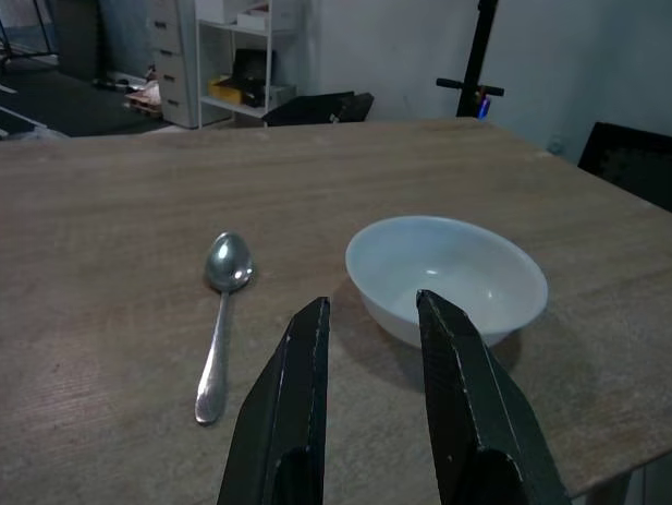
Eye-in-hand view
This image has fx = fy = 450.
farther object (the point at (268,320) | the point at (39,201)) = The point at (39,201)
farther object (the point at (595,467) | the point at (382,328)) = The point at (382,328)
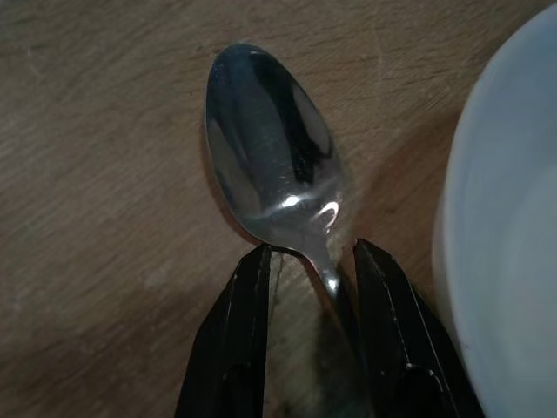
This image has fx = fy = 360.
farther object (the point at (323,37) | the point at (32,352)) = The point at (323,37)
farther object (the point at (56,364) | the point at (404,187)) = The point at (404,187)
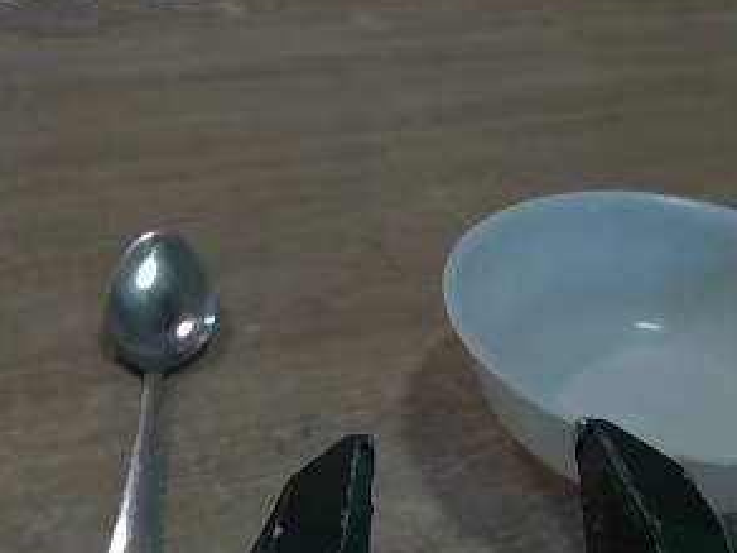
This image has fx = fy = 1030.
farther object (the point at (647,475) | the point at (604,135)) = The point at (604,135)
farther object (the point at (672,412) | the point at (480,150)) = The point at (480,150)
